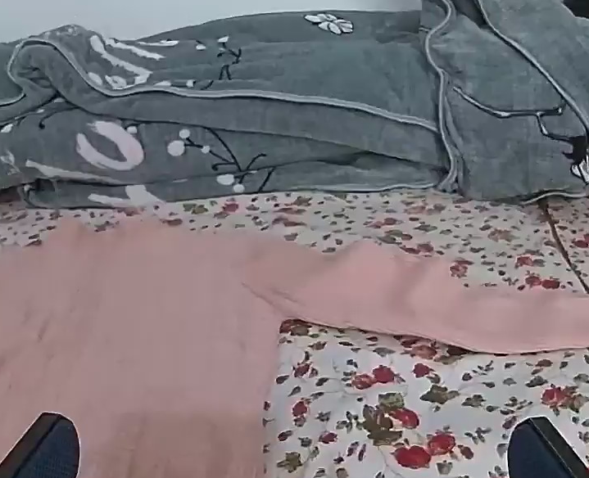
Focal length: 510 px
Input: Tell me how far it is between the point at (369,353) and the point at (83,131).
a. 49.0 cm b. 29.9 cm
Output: a
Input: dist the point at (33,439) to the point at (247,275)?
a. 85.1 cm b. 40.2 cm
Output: b
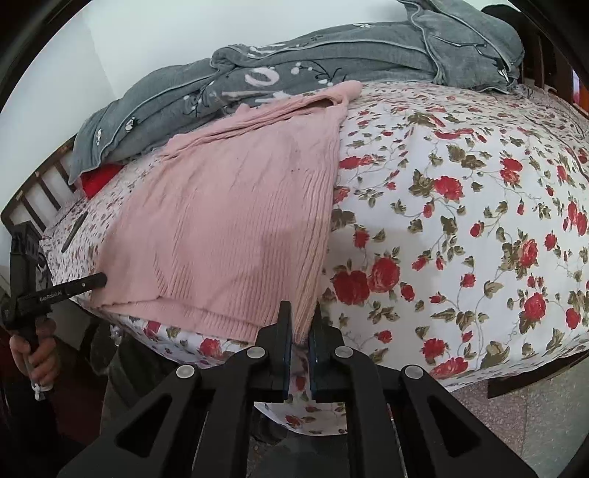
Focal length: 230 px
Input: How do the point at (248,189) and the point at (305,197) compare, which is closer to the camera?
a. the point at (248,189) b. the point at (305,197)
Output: b
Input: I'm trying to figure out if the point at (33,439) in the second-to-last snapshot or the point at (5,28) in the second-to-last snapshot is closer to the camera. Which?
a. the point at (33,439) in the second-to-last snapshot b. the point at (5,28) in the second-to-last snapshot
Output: a
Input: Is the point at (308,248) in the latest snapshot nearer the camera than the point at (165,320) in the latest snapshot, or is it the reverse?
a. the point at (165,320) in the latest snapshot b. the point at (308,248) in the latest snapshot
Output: b
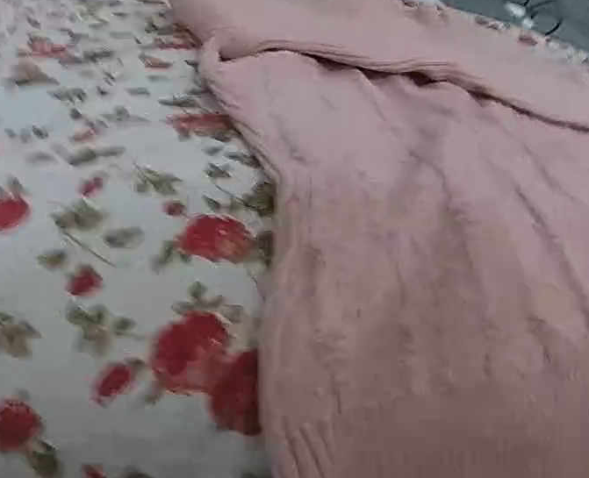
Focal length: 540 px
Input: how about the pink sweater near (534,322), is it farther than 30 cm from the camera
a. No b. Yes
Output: a
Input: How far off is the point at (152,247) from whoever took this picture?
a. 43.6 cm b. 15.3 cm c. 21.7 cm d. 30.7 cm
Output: b
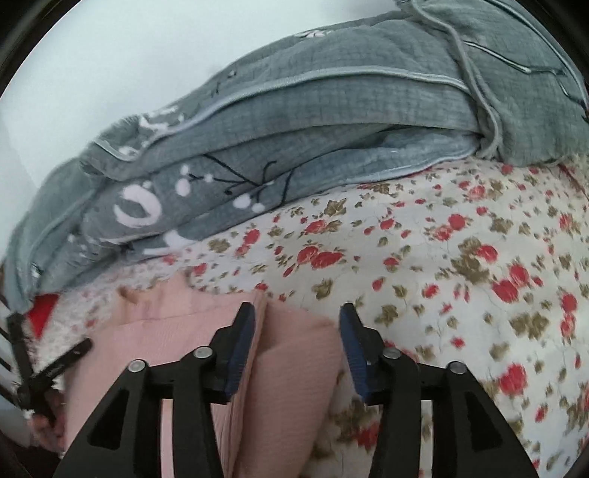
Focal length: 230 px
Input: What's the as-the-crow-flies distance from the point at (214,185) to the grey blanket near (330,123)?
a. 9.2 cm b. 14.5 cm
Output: b
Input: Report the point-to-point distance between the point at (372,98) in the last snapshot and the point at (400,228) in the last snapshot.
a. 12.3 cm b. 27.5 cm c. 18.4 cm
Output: a
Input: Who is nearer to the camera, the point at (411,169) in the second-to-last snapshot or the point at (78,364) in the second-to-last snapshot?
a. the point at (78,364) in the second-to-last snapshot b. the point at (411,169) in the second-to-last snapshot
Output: a
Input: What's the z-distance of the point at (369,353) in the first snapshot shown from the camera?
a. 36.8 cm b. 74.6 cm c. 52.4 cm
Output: a
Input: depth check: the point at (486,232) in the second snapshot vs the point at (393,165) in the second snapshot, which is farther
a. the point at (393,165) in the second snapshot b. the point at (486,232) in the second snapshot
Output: a
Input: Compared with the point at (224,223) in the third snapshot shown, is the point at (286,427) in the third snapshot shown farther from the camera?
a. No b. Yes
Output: a
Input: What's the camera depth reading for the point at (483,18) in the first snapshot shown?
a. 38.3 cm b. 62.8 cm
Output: b
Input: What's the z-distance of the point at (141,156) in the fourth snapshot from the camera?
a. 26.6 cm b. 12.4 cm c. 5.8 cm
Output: a
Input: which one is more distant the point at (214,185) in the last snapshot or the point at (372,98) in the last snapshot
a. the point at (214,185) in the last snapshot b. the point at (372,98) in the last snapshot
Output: a
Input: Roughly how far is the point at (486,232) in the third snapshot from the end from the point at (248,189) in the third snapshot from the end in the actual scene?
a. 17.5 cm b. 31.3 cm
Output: a
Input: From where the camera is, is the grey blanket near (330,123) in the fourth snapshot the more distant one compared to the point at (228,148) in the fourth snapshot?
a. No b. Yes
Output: a
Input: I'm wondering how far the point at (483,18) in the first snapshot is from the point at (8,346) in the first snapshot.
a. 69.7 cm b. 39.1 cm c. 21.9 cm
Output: a
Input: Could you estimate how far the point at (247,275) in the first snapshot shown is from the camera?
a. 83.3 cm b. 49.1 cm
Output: b
